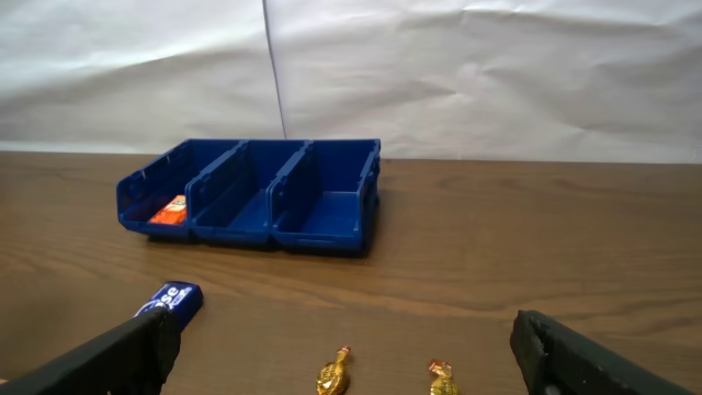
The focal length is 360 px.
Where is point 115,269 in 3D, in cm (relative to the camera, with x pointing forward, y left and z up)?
(40.5, 26.5, -7.8)

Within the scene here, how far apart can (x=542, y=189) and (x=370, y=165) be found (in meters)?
0.26

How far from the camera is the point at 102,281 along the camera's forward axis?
1.270ft

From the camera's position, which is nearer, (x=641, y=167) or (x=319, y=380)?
(x=319, y=380)

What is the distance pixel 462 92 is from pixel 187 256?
1.409 feet

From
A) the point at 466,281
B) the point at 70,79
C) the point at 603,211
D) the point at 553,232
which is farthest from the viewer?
the point at 70,79

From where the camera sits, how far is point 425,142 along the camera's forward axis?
0.57 m

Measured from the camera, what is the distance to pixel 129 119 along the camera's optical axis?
69.5 centimetres

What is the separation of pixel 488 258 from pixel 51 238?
0.55 m

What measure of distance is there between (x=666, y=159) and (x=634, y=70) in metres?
0.15

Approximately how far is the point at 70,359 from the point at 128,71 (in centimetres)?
72.3

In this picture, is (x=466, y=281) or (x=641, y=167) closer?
(x=466, y=281)

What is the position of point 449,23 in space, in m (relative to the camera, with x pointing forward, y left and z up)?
(0.481, -0.135, 0.239)

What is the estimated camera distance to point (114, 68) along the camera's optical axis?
2.123ft

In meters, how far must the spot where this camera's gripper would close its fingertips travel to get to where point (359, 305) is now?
0.24

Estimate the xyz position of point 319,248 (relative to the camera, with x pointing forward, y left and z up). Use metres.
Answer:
(0.393, 0.032, -0.052)

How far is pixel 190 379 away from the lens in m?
0.28

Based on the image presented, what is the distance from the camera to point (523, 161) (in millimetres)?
563

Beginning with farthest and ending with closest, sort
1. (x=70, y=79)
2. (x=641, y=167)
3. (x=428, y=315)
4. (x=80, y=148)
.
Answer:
(x=80, y=148)
(x=70, y=79)
(x=641, y=167)
(x=428, y=315)

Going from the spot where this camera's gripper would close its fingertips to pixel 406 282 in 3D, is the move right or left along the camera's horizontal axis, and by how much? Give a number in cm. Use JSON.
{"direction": "right", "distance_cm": 5.6}

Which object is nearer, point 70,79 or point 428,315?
point 428,315

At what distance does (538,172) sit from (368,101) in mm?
278

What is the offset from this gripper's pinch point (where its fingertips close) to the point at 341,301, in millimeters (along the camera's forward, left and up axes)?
(237, 7, -63)

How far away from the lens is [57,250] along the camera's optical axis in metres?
0.45

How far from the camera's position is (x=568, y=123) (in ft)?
1.73

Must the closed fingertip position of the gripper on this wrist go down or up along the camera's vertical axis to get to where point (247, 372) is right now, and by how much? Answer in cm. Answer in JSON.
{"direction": "down", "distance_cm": 10.3}

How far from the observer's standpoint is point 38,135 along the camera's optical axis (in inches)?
30.70
